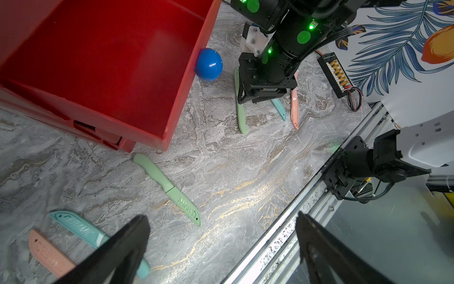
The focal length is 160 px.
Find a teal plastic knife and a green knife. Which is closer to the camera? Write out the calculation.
Teal plastic knife: pixel (68, 219), depth ≈ 24.1 cm
Green knife: pixel (177, 196), depth ≈ 29.2 cm
Comparison: 24.1 < 29.2
Answer: teal plastic knife
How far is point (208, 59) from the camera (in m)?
0.156
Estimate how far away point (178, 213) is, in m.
0.291
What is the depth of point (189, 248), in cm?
28.3
